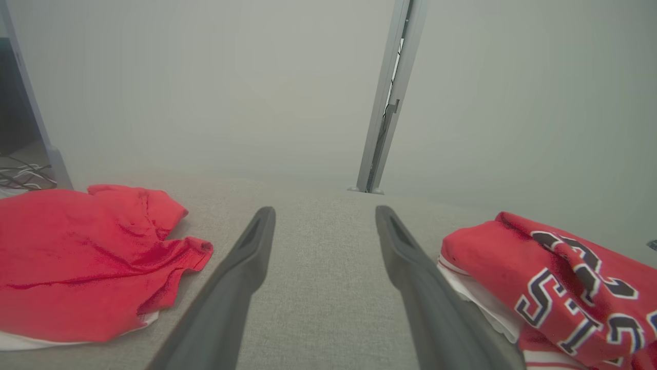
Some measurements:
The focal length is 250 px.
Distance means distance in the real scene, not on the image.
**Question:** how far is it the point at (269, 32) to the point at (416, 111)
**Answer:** About 413 millimeters.

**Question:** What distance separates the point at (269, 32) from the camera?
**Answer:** The camera is 586 millimeters from the point at (269, 32).

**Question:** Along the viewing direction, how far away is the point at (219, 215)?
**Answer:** Its depth is about 336 millimeters.

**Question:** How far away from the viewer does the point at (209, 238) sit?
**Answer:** About 293 millimeters from the camera.

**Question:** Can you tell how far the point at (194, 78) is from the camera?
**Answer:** It's 644 millimeters away.

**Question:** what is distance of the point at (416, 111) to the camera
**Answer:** Maybe 666 millimeters.

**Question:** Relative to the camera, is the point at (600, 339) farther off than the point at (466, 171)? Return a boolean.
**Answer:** False

